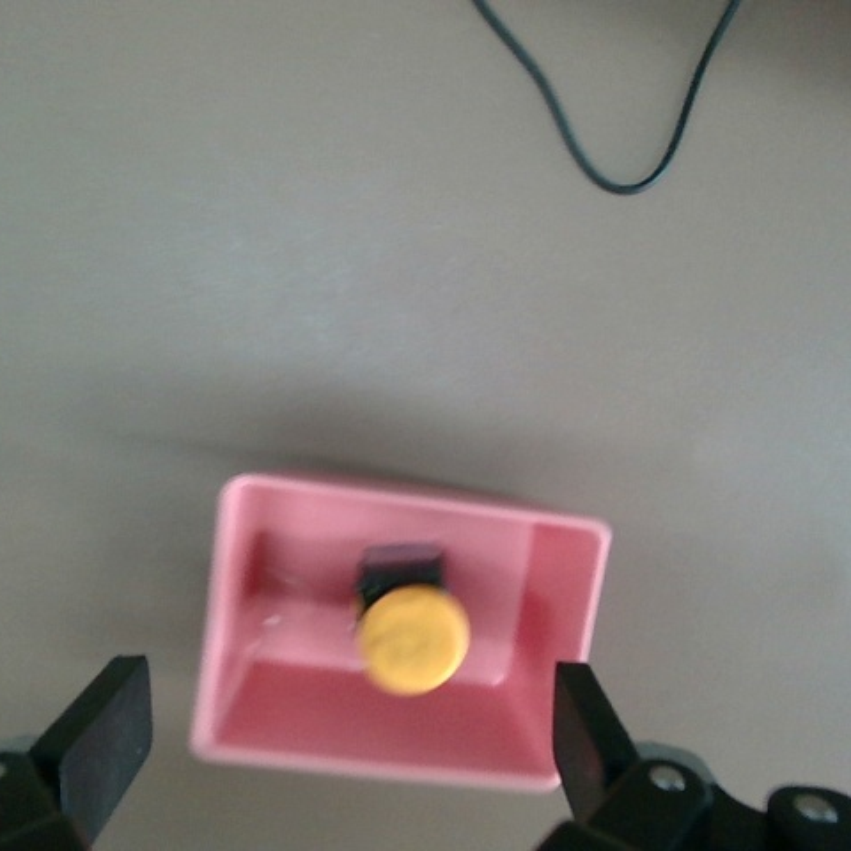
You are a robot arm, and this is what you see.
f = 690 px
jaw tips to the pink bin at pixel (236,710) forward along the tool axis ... 4.4 inches
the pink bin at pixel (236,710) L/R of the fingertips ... Left
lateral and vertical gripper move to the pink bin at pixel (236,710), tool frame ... 2.2 inches left, 2.8 inches down
